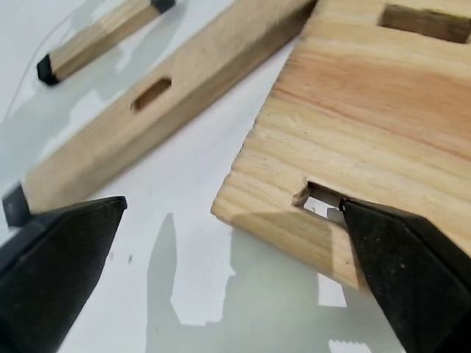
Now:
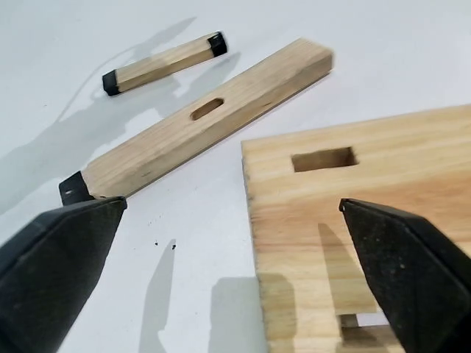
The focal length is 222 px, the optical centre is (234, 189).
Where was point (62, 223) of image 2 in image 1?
on the gripper
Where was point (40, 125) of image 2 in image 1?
out of view
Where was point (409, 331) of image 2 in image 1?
on the gripper
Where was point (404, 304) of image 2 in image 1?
on the gripper
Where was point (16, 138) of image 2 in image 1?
out of view
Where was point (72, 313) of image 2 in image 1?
on the gripper
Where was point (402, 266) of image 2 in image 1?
on the gripper
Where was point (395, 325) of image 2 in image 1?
on the gripper
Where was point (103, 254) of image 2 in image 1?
on the gripper
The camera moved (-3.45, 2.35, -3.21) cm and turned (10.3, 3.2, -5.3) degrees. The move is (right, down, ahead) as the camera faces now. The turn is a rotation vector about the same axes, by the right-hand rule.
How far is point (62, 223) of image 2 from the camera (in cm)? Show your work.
In image 1: it moves with the camera, so can't triangulate
Depth by eye ≈ 6.4 cm
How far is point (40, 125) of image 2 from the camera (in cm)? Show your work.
In image 1: out of view, so can't triangulate
Depth by eye ≈ 23.4 cm
